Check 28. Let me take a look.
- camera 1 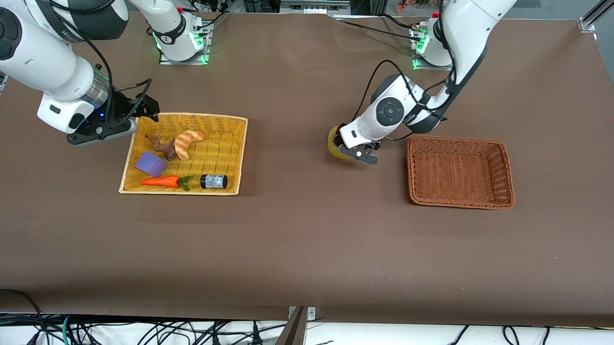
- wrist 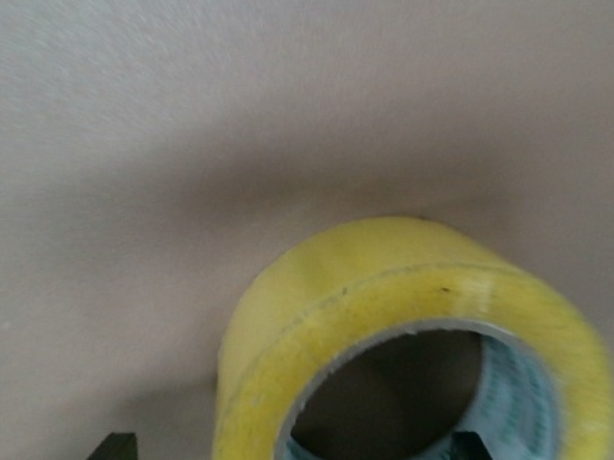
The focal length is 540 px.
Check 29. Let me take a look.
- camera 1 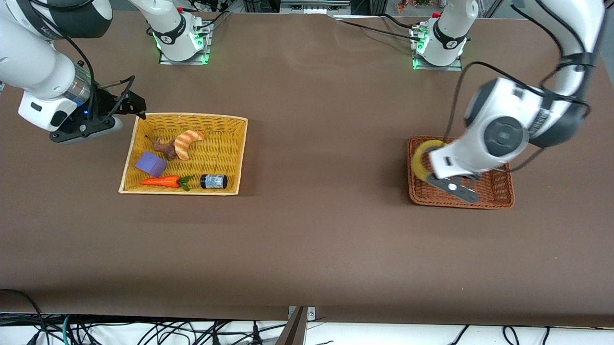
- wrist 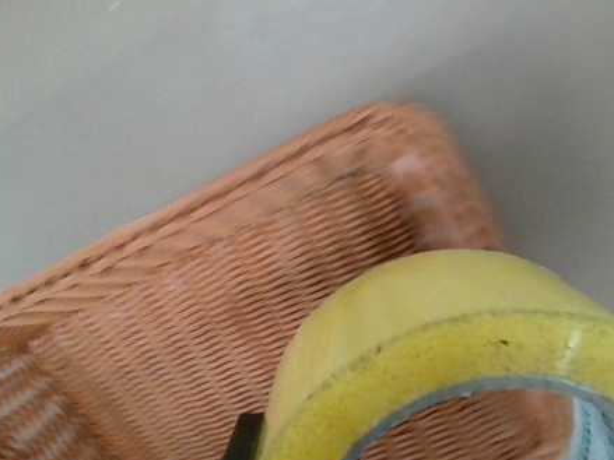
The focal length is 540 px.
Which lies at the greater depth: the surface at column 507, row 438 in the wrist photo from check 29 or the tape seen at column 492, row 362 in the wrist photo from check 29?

The surface at column 507, row 438 in the wrist photo from check 29.

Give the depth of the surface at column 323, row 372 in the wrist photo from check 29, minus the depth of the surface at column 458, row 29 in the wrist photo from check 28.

-3.9 cm.

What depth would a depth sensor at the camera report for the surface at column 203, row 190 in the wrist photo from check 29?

28.4 cm.

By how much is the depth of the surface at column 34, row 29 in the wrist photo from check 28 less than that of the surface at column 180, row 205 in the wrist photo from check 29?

14.3 cm.

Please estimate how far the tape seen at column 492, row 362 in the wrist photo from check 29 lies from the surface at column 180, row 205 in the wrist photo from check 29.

20.8 cm.

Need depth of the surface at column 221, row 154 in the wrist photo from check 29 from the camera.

33.5 cm.

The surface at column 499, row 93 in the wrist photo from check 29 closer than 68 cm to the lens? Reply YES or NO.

YES.

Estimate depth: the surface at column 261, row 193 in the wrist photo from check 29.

30.2 cm.

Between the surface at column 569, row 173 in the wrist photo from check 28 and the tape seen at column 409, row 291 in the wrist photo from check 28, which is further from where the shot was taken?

The surface at column 569, row 173 in the wrist photo from check 28.

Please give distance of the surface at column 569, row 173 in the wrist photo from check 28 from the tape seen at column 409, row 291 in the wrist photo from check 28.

8.4 cm.

